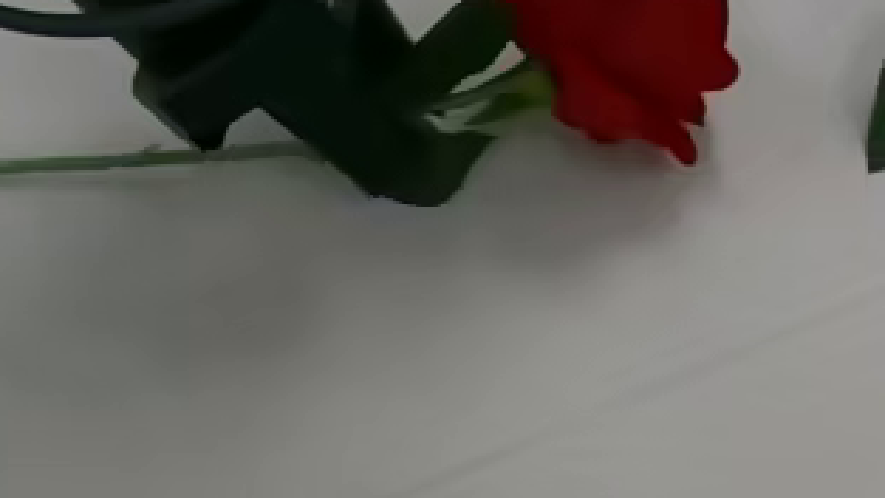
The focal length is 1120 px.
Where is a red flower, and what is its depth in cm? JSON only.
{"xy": [640, 24], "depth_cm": 34.4}
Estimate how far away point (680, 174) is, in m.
0.378
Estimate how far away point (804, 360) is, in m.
0.341
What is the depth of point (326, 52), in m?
0.304
